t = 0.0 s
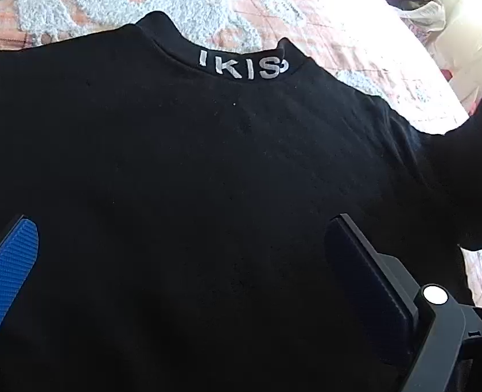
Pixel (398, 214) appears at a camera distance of 29.2 cm.
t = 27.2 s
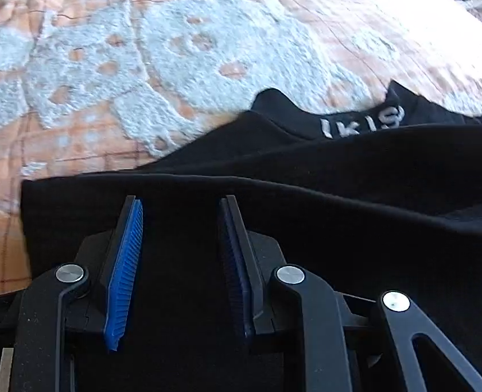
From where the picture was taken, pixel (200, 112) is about 25.5 cm away.
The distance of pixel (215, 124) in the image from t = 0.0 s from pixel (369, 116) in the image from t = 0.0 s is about 18.2 cm.
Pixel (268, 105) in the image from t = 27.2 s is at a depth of 23.5 cm.
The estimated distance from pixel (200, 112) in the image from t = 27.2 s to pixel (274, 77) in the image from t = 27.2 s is 8.6 cm.
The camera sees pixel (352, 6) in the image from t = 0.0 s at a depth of 51.1 cm.
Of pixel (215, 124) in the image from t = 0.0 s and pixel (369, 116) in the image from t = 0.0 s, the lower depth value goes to pixel (215, 124) in the image from t = 0.0 s.
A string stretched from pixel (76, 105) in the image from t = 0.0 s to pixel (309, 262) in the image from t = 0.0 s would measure 16.9 cm.
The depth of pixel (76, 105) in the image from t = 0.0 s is 17.9 cm.
